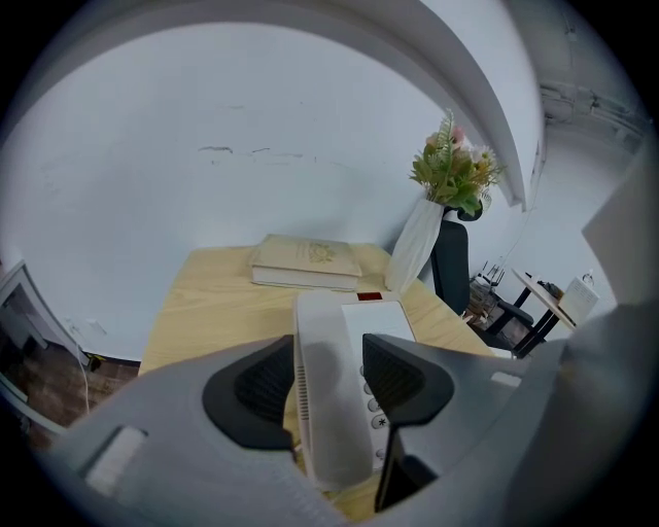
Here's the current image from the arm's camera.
Question: Is the spot at pixel (239, 182) or the spot at pixel (299, 316) the nearer one?
Answer: spot at pixel (299, 316)

Question: between the spot at pixel (312, 327) and the spot at pixel (369, 267) which is further from camera
Answer: spot at pixel (369, 267)

Question: Can you tell how far the spot at pixel (386, 189) is from the camera (millimetres)?
Answer: 481

Question: Work out how far the spot at pixel (369, 267) is from the spot at pixel (299, 316). I need it in millimetres.
Answer: 298

Question: Depth reading at the spot at pixel (247, 359) (millimetres)?
Answer: 60

Question: Could you estimate how far the spot at pixel (357, 358) is from the camera (millimetres)?
Answer: 151

